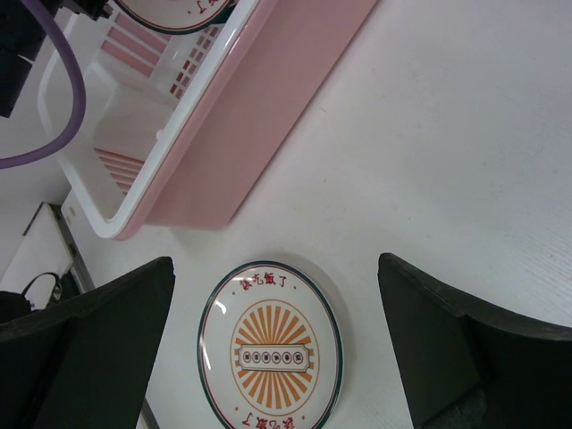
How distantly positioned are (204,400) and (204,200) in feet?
0.758

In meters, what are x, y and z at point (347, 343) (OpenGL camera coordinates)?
(0.054, -0.115, -0.322)

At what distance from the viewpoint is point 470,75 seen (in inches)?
12.05

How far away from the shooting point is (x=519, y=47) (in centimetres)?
28.8

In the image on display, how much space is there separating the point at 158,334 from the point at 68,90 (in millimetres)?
466

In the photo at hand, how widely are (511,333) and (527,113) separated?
0.279 m

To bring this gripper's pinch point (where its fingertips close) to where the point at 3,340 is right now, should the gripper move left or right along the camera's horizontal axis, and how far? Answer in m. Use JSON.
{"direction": "left", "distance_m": 0.049}

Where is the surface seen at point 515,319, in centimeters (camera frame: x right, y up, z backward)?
(5.1, -2.3, -7.9)

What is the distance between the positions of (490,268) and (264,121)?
0.780ft

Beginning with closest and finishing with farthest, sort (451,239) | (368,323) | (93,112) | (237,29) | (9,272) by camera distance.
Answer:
(237,29) < (451,239) < (368,323) < (93,112) < (9,272)

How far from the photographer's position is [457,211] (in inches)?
11.48

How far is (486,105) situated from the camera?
29.4 cm

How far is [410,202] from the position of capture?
0.314 m

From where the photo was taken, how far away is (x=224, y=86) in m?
0.287

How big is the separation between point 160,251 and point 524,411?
48.3cm

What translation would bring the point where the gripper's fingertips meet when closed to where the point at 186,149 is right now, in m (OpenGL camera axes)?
(-0.081, 0.076, -0.150)

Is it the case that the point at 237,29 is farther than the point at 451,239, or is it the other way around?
the point at 451,239

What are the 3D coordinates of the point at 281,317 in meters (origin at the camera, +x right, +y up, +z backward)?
(-0.006, -0.103, -0.360)

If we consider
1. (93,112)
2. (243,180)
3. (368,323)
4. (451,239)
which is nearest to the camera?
(451,239)

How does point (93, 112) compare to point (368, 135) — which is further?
point (93, 112)

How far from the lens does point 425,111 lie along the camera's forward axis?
0.322 meters

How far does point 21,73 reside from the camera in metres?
0.262

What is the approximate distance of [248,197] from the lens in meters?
0.420

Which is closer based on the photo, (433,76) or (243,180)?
(433,76)

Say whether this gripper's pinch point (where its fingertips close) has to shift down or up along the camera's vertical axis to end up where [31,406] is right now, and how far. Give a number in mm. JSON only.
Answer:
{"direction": "down", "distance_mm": 17}

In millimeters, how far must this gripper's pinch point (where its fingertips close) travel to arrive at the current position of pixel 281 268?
212

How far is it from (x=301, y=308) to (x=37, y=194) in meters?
0.637
